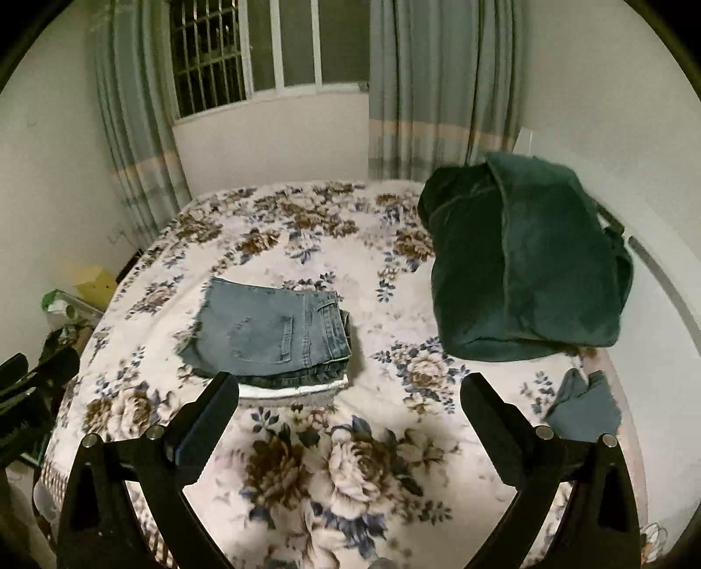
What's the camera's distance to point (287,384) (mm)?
483 millimetres

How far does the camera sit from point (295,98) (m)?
1.211 metres

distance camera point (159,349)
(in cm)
63.6 centimetres

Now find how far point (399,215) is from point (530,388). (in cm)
81.5 centimetres

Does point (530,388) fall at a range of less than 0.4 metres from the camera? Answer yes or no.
no

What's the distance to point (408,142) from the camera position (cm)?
131.0 centimetres

